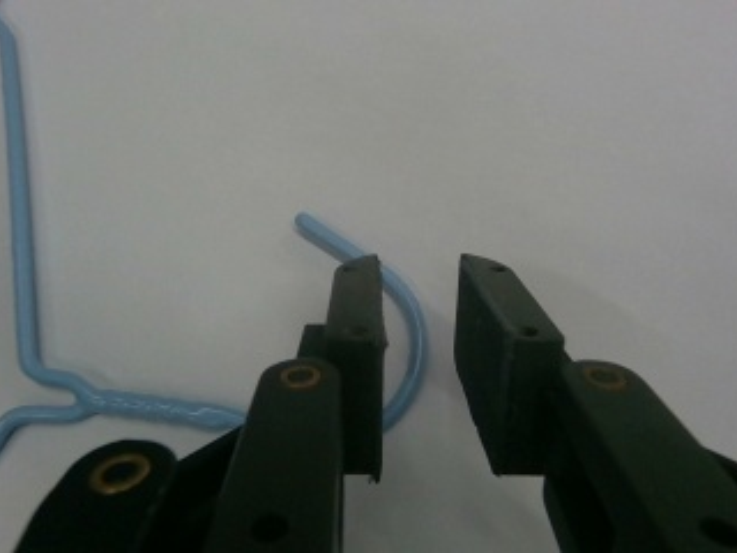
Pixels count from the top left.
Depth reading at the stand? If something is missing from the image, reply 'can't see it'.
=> can't see it
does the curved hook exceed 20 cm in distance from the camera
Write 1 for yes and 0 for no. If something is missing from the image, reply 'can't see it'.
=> 0
